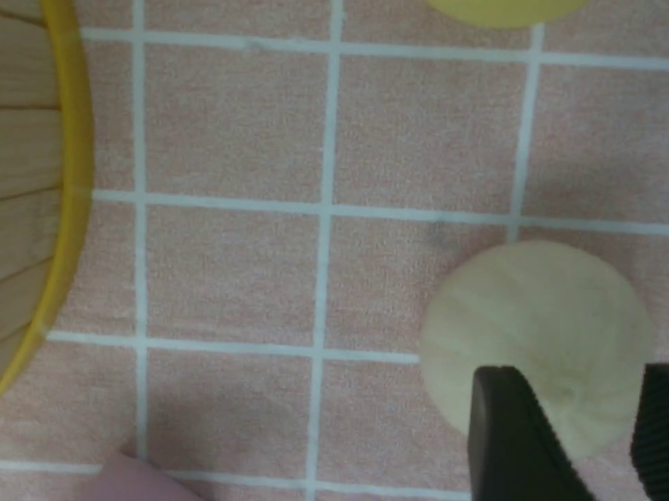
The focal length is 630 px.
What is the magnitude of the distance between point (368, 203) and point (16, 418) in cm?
11.9

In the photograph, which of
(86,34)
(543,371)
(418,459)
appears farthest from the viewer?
(418,459)

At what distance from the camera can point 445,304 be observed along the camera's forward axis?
5.74 inches

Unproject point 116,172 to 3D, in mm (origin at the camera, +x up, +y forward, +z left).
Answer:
(21, 167, 57)

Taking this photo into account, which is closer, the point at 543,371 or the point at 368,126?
the point at 543,371

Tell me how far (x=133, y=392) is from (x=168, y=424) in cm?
1.4

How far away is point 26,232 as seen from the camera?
13.8cm

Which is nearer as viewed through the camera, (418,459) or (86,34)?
(86,34)

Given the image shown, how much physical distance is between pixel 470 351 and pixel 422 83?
6.8cm

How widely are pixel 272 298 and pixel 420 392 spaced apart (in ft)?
0.16

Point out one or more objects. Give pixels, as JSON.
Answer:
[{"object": "pale yellow bun", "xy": [506, 8]}]

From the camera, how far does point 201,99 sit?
163mm

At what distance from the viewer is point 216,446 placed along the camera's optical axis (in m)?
0.18

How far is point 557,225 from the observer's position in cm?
16.5

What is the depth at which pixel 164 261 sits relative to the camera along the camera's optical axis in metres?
0.17

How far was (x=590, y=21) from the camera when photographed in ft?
0.51

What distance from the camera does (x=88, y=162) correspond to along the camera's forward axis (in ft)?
0.53

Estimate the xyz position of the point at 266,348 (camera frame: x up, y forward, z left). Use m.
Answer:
(-0.027, 0.175, 0.019)
